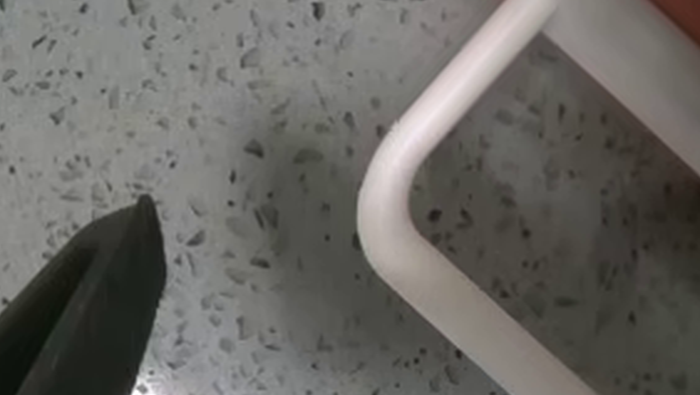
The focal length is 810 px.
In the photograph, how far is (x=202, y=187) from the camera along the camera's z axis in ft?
0.562

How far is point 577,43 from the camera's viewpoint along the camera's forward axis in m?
0.127

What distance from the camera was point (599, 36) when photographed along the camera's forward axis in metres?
0.121

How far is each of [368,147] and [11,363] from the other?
0.091 metres

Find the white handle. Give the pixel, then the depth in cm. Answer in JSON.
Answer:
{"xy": [480, 331], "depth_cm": 12.3}

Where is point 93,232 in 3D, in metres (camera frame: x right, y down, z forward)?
(-0.036, 0.005, 0.116)

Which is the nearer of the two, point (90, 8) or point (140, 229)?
point (140, 229)

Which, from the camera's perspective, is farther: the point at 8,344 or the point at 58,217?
the point at 58,217

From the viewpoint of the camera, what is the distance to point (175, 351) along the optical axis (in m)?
0.171

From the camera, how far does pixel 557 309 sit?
16.5 centimetres

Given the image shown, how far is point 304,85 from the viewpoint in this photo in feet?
0.560

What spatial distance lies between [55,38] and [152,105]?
0.97 inches

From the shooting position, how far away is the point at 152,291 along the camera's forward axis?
12.6 cm

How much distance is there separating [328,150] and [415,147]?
4.8cm

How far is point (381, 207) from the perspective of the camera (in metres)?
0.125

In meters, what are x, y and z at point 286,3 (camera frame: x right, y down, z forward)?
(-0.013, -0.040, 0.172)

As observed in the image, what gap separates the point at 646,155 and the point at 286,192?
7.5cm
